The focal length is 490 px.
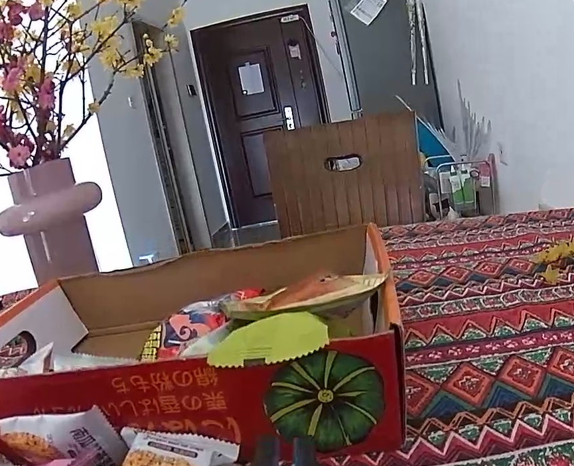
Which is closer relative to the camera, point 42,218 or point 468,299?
point 468,299

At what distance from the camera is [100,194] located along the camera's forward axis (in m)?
0.618

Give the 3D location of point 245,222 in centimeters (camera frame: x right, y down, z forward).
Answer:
(-41.1, -11.0, 497.2)

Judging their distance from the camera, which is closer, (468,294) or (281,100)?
(468,294)

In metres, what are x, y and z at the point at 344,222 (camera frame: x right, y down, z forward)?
(0.145, -0.028, 1.244)

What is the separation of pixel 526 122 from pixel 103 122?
7.707ft

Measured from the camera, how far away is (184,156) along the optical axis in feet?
13.078

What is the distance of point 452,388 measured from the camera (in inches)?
10.97

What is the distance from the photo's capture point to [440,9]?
2.389m

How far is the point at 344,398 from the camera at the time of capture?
22.3cm

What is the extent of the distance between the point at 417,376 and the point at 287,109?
4.641 meters

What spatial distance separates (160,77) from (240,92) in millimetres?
941

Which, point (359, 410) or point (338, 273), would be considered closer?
point (359, 410)

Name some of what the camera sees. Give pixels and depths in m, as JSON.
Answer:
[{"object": "red cardboard box", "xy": [176, 396], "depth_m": 0.231}]

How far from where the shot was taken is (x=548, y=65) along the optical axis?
122.3 centimetres

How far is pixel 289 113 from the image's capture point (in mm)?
4766

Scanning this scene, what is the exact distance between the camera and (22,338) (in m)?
0.393

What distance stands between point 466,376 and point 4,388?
0.282m
